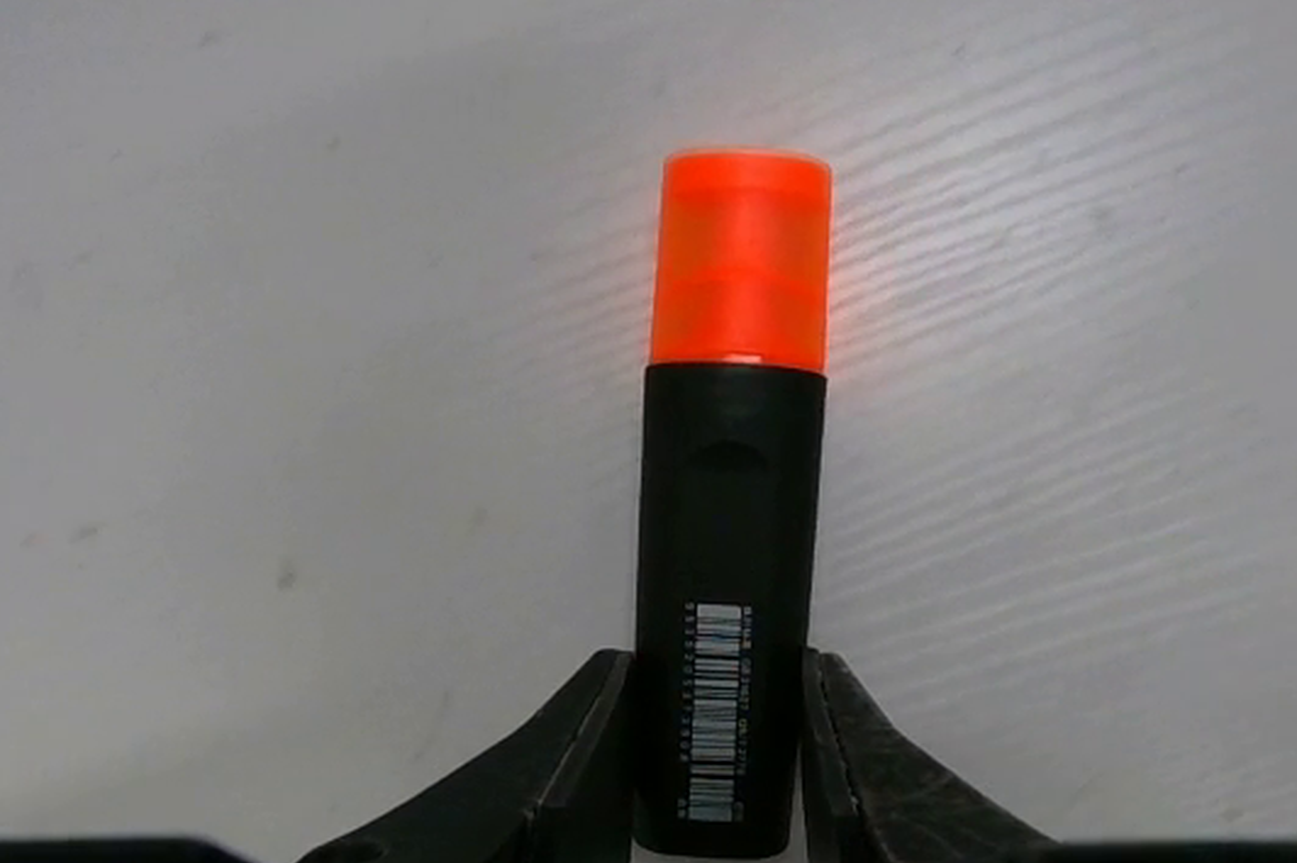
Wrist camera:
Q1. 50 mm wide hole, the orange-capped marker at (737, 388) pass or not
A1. Yes

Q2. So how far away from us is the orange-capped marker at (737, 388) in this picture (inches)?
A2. 5.4 in

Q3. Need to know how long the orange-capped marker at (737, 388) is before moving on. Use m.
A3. 0.102 m

